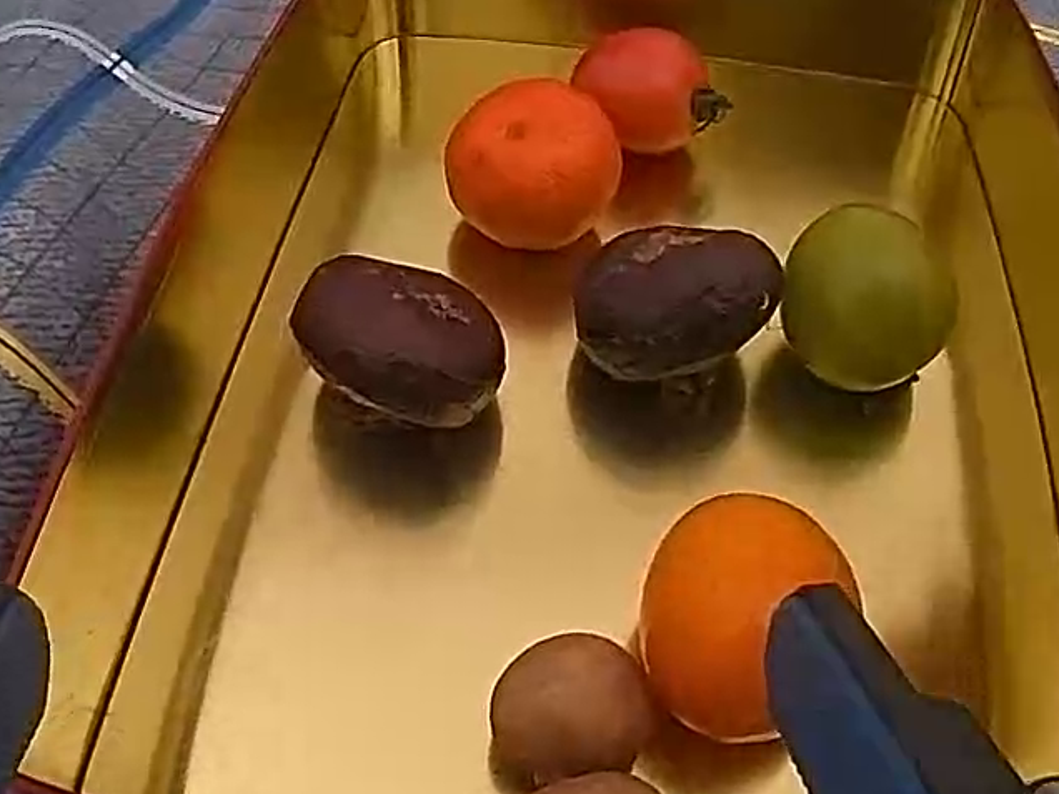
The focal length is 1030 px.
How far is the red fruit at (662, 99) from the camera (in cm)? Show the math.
Real span ≈ 3.2 cm
Opposite edges: (609, 33), (692, 137)
Span in pixels = √((692 − 609)² + (137 − 33)²) = 133 px
Distance from the camera = focal length × real span ÷ span in pixels = 1030 × 3.2 ÷ 133 = 24.8 cm
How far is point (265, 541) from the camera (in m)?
0.189
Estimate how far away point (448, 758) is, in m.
0.160
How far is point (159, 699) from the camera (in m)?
0.167
